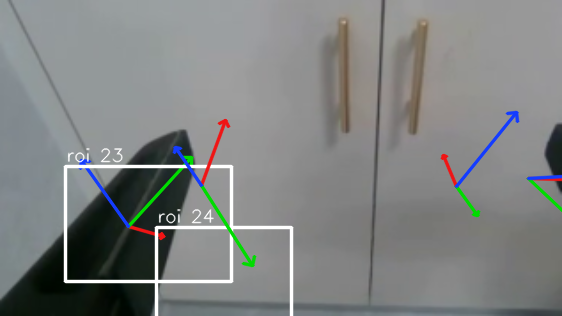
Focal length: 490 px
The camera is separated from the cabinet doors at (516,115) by 52.3 cm.
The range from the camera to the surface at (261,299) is 86.1 cm.
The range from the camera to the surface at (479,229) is 67.2 cm.
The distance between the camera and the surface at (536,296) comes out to 77.7 cm.
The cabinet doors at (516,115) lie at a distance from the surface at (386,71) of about 16.1 cm.
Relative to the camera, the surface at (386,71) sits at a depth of 50.6 cm.
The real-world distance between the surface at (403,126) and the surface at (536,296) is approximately 45.5 cm.
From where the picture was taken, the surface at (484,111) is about 52.4 cm away.
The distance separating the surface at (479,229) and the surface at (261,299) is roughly 39.8 cm.
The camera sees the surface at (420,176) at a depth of 61.0 cm.
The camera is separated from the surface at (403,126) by 55.7 cm.
